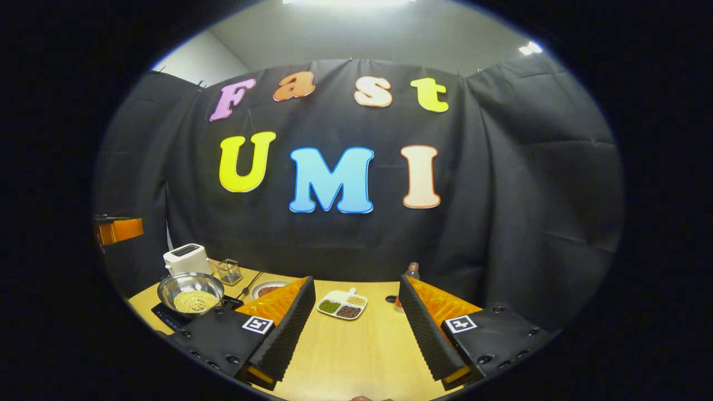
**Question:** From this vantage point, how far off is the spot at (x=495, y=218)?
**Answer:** Roughly 596 mm.

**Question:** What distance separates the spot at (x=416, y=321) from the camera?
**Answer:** About 89 mm from the camera.

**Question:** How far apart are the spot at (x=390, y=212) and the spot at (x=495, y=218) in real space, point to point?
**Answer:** roughly 473 mm

